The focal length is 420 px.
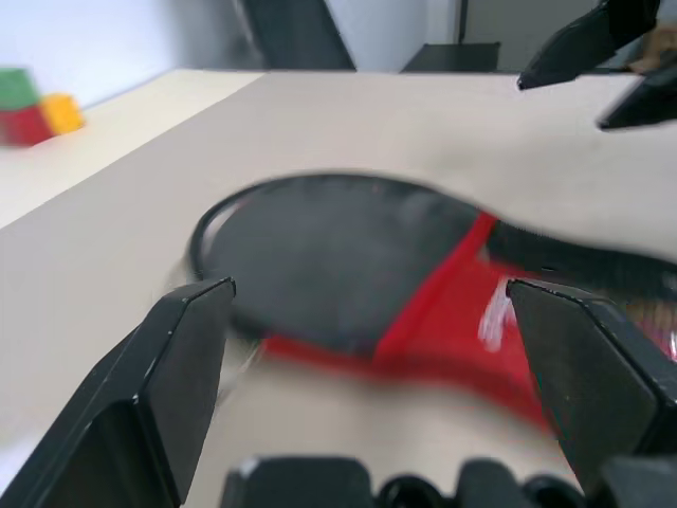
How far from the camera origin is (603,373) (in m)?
0.07

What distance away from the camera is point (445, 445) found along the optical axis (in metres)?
0.17

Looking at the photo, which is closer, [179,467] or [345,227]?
[179,467]

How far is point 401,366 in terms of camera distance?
0.596ft

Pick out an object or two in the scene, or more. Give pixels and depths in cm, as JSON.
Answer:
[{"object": "case", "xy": [349, 265], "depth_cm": 24.9}]

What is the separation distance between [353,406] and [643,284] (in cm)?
16.4

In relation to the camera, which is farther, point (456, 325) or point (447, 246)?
point (447, 246)

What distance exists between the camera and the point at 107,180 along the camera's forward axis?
0.41 metres

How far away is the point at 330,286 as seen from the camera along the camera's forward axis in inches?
9.17

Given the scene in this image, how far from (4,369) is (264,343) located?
0.483 feet

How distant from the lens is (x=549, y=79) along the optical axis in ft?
0.74

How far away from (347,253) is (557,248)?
0.12 meters

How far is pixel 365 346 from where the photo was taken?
0.19 meters

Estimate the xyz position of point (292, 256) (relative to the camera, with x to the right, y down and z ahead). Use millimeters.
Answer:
(-30, 2, 261)

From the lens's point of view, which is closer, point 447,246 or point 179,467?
point 179,467

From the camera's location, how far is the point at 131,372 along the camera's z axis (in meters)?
0.06

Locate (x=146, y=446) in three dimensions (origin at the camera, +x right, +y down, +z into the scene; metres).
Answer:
(-0.029, 0.029, 0.061)
